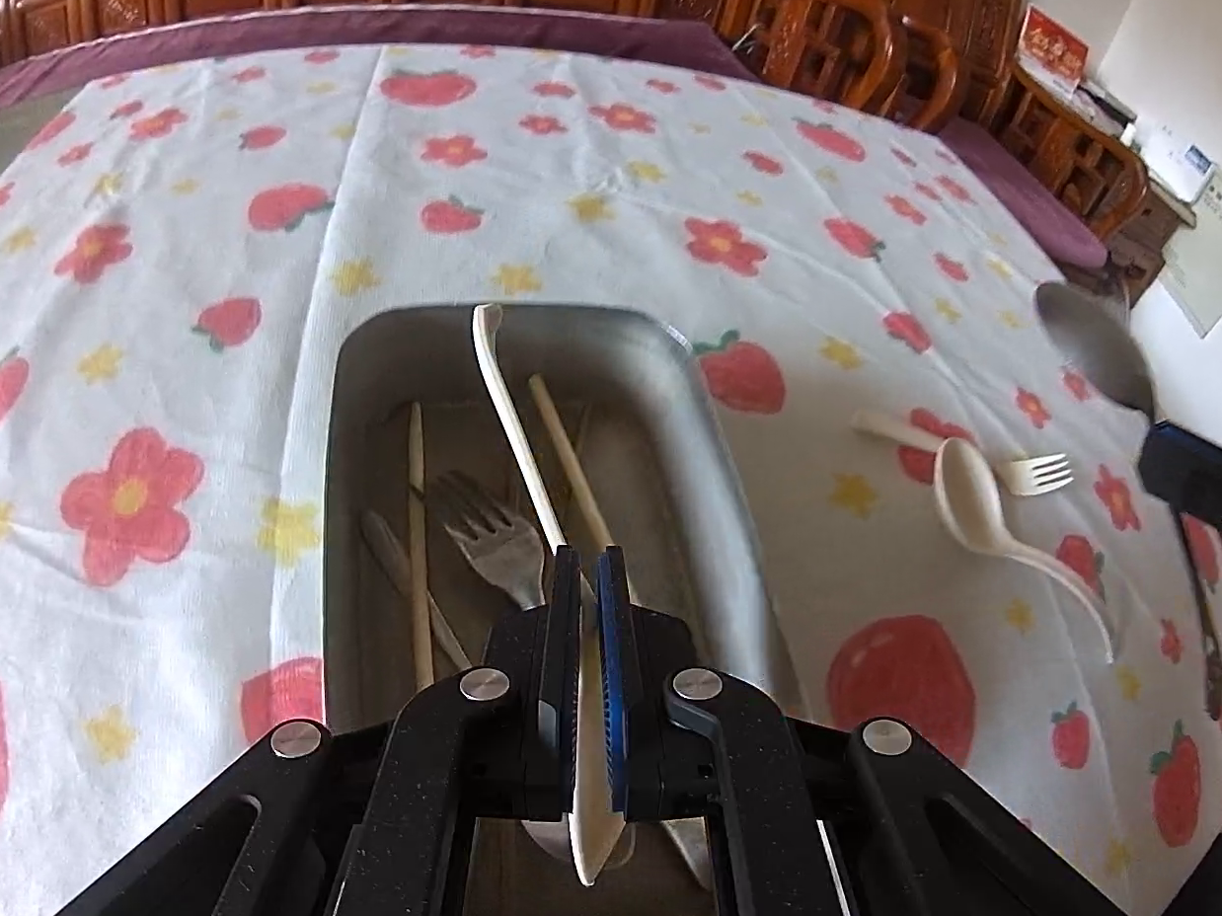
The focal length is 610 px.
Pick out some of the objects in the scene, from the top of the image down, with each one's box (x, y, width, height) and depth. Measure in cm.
1. purple cushion: [939, 119, 169, 150]; 84.5 cm
2. white plastic spoon: [472, 304, 154, 582]; 9.3 cm
3. wooden chopstick: [528, 374, 110, 230]; 21.7 cm
4. wooden chopstick: [408, 403, 26, 288]; 17.7 cm
5. white plastic fork: [852, 410, 222, 87]; 28.3 cm
6. metal fork: [426, 471, 120, 139]; 19.1 cm

